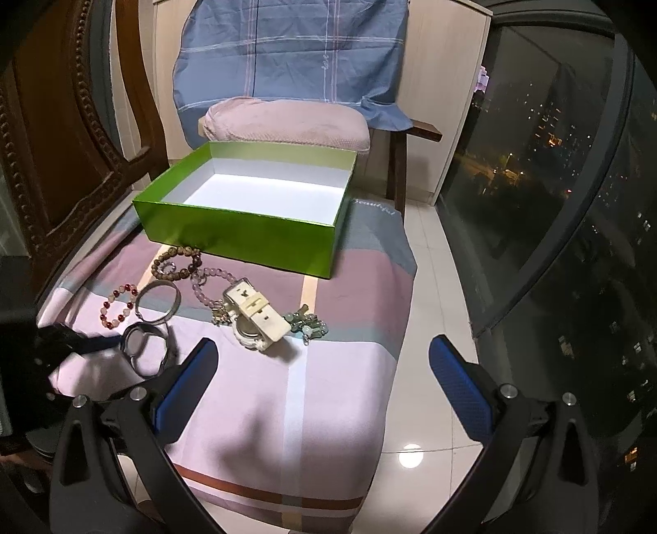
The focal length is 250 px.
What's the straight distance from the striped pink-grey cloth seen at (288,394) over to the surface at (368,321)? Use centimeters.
10.4 cm.
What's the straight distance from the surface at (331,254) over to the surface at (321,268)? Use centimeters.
2.3 cm.
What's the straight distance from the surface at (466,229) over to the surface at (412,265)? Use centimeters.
76.3 cm.
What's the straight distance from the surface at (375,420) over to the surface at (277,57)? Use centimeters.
112.6 cm.
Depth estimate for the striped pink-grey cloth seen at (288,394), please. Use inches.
7.5 in.
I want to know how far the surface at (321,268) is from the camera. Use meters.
0.266 m.
